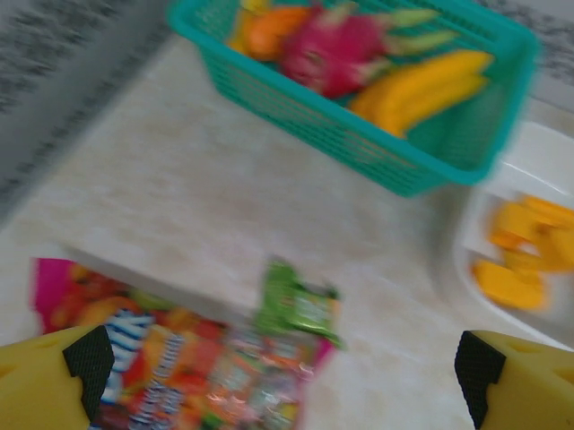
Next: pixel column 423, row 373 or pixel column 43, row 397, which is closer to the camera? Weighing pixel column 423, row 373 against pixel column 43, row 397 for camera distance, the nearer is pixel column 43, row 397.
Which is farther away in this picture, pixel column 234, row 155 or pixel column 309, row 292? Checking pixel column 234, row 155 against pixel column 309, row 292, the farther from the camera turns out to be pixel column 234, row 155.
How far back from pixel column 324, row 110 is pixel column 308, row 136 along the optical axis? Compared with pixel column 324, row 110, pixel column 308, row 136 is farther from the lens by 85 millimetres.
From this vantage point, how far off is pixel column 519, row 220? Pixel column 519, row 220 appears at a camera distance of 374 millimetres.
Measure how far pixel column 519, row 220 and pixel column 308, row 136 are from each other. Measured point to point, pixel column 519, row 220 and pixel column 308, row 136 are 246 millimetres apart.
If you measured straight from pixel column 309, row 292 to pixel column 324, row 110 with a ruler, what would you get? The 3D distance between pixel column 309, row 292 and pixel column 324, row 110 comes to 168 millimetres.
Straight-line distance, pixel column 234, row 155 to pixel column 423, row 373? The straight-line distance between pixel column 234, row 155 and pixel column 423, row 373 is 300 millimetres.
